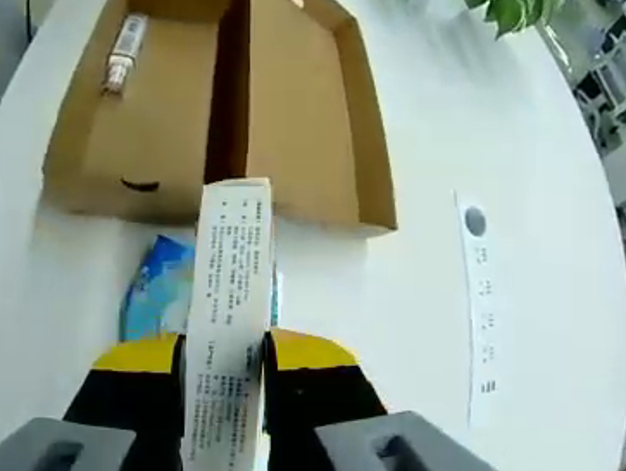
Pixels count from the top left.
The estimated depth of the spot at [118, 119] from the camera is 32.1 centimeters.
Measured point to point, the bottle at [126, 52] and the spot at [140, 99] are 5.7 centimeters apart.
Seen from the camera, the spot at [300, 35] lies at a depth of 38.1 centimeters.
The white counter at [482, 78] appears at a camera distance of 58.8 centimeters.
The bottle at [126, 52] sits 31.9 centimeters from the camera.
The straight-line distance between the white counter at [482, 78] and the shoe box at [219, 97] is 49.9 centimeters.
